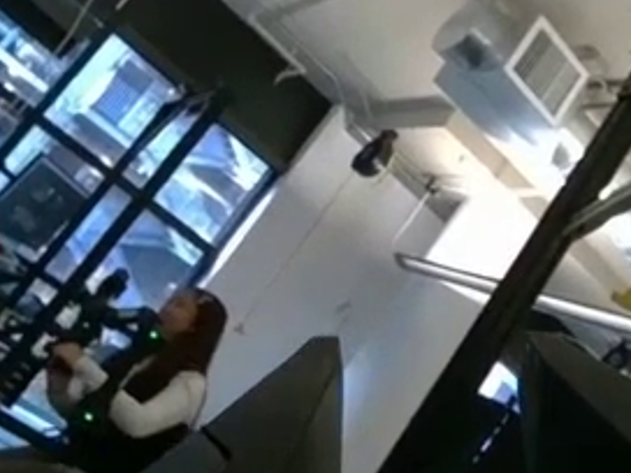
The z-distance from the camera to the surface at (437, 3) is twelve feet.
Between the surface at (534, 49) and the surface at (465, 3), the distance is two feet.
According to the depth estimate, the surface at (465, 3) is twelve feet from the camera.
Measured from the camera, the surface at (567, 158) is eleven feet away.
